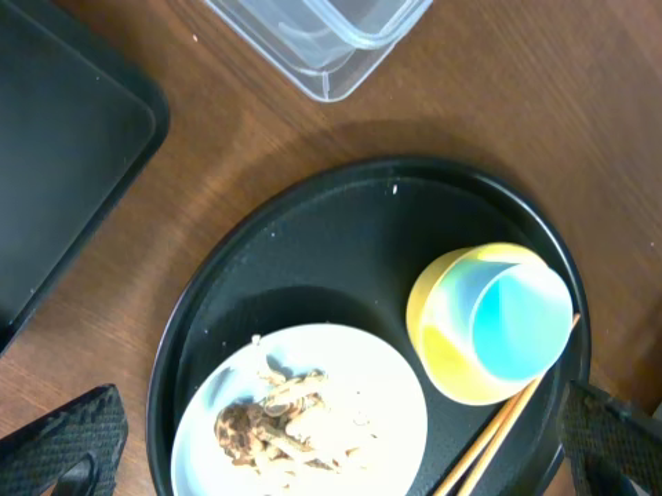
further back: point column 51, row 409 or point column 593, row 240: Point column 593, row 240
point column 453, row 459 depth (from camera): 384 mm
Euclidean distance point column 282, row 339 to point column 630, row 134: 361 mm
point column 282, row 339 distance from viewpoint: 317 mm
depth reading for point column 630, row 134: 397 mm
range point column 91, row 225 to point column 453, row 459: 338 mm
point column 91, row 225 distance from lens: 277 mm
